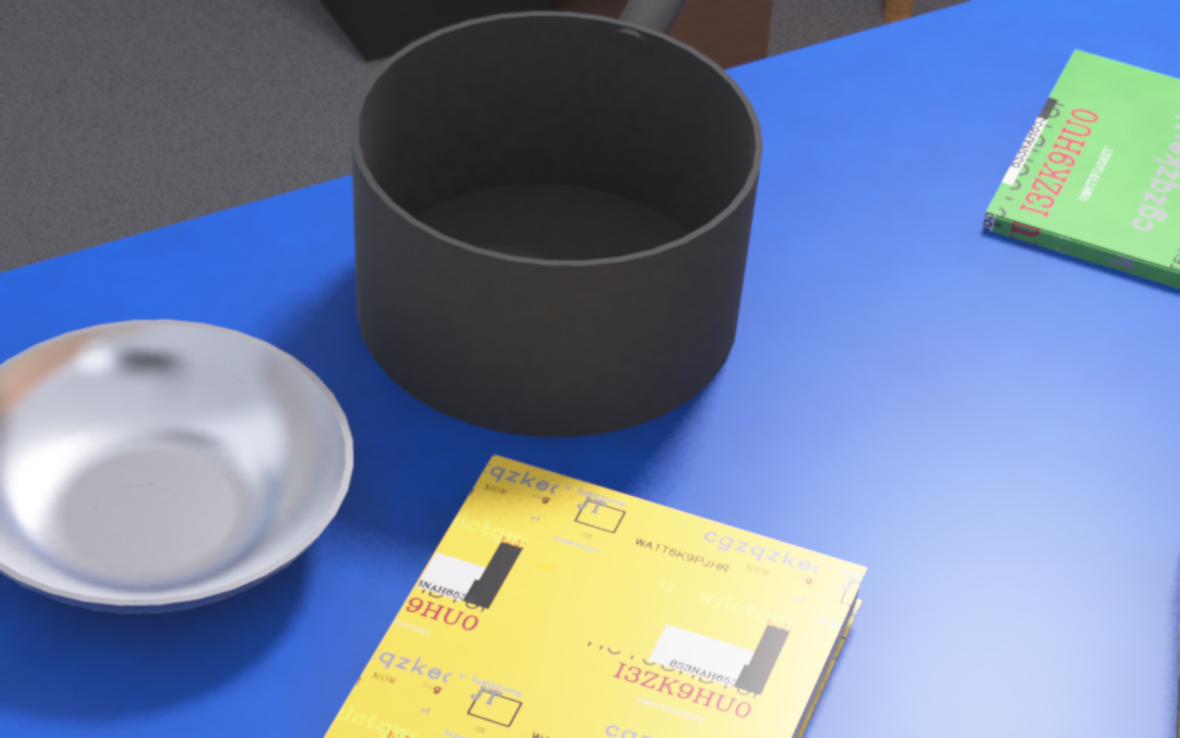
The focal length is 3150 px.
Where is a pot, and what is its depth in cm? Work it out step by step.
Position in the image: (553, 184)
Endpoints: (354, 226), (753, 213)
Span in the image = sqrt((753 - 354)^2 + (226 - 213)^2) = 399 px
Physical span: about 16.4 cm
Distance from the camera = focal length * physical span / span in the image = 3150 * 16.4 / 399 = 129.5 cm
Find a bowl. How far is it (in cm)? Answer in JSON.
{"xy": [162, 464], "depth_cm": 127.0}
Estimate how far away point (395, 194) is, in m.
1.372
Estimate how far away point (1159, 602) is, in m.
1.247
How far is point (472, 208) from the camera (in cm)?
140.1
